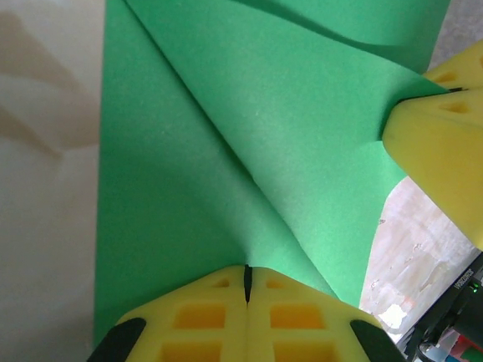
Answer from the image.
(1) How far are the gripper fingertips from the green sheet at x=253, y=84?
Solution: Approximately 57 mm.
